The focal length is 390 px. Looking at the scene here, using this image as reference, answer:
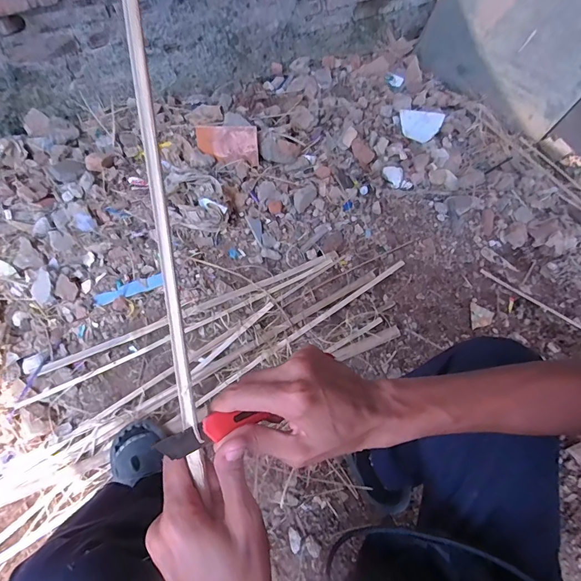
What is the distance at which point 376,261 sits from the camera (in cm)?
115.9

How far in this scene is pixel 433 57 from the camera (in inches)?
64.30

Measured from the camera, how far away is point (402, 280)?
1.130 meters

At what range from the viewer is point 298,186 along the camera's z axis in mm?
1239

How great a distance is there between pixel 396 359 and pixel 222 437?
2.520ft

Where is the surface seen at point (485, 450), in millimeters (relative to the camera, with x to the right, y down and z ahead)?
(228, 187, 456)

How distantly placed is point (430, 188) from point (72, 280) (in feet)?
3.703

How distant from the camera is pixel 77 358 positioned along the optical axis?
98.5 centimetres

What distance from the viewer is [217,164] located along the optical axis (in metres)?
1.252

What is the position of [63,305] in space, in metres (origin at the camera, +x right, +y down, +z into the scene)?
(-0.601, 0.039, 1.036)

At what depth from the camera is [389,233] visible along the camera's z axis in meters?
1.199

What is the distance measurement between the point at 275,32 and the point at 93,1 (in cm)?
59.6

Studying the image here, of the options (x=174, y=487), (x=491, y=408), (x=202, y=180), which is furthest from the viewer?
(x=202, y=180)

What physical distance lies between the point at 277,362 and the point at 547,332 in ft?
2.361

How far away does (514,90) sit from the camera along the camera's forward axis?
1388 millimetres

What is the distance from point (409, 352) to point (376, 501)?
0.364 meters

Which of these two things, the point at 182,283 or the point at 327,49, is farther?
the point at 327,49

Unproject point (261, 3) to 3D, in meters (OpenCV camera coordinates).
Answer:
(-0.098, -0.982, 1.335)

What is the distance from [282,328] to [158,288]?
14.02 inches

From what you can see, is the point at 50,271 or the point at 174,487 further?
the point at 50,271

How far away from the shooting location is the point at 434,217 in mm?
1237

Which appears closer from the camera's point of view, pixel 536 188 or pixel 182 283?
pixel 182 283

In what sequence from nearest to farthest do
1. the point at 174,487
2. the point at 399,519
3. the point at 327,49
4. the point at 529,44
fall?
the point at 174,487 < the point at 399,519 < the point at 529,44 < the point at 327,49
